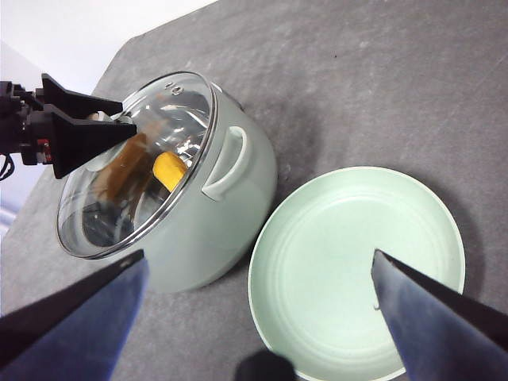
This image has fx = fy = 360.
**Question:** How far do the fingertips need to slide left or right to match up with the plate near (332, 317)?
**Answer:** Right 17 millimetres

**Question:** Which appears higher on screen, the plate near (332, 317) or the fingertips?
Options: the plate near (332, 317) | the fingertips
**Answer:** the fingertips

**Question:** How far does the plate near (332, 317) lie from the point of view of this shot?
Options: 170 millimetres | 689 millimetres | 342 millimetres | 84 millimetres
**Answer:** 84 millimetres

